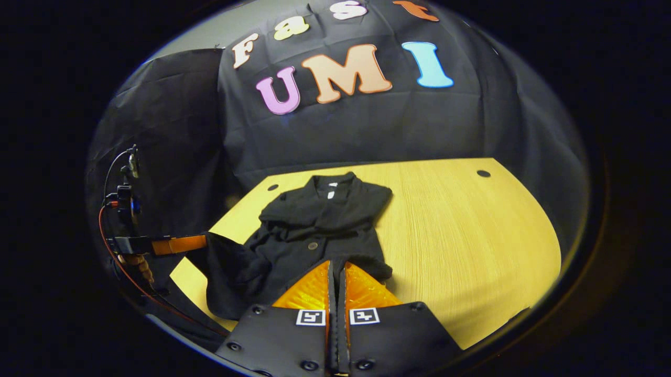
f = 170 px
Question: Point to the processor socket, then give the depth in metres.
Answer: I don't see any processor socket in this image.

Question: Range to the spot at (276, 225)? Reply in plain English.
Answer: Maybe 0.405 m.

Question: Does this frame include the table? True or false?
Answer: true

